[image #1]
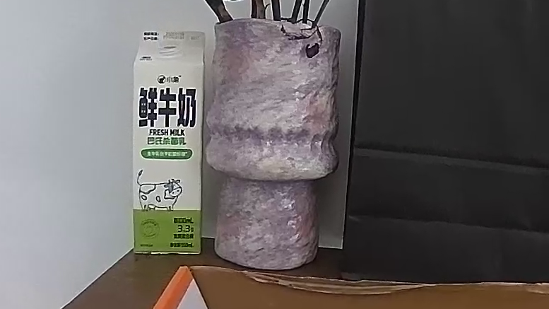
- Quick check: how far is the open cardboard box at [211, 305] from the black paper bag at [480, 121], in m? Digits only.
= 0.302
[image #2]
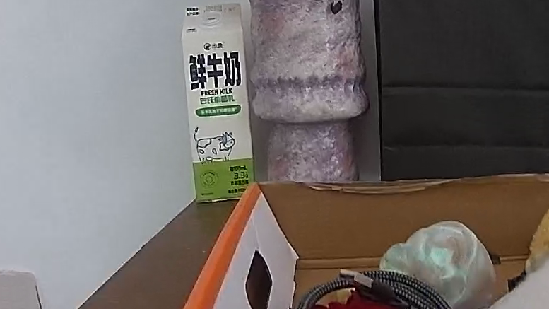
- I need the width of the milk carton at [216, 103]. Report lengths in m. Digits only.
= 0.069
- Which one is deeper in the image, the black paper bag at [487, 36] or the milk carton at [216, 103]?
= milk carton
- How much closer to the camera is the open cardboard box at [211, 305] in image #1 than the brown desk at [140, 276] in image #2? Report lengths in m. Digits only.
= 0.095
